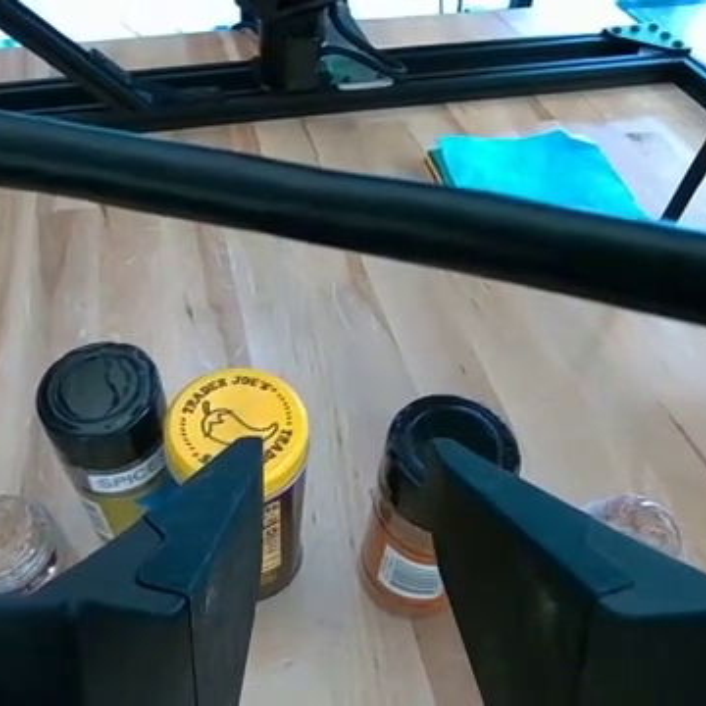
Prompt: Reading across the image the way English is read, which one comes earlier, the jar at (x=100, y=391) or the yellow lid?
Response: the jar

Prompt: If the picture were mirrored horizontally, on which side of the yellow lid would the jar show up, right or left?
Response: right

